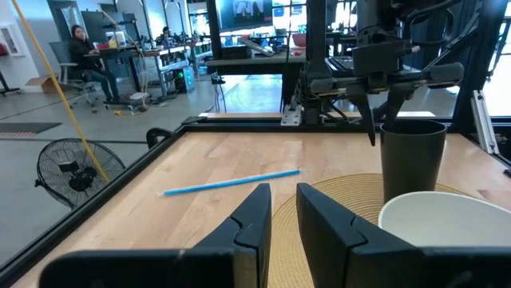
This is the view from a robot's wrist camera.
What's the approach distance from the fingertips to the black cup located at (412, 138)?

19.9 cm.

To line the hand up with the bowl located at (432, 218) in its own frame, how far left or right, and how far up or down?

Right by 19.9 cm, down by 13.1 cm.

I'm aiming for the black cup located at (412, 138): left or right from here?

Right.

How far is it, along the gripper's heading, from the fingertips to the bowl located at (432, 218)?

16.4 cm.

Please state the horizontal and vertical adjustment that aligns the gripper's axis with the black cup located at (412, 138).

Right by 17.6 cm, down by 4.1 cm.

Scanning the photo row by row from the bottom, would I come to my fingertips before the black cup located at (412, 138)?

Yes.

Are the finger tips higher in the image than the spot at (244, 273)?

Yes.

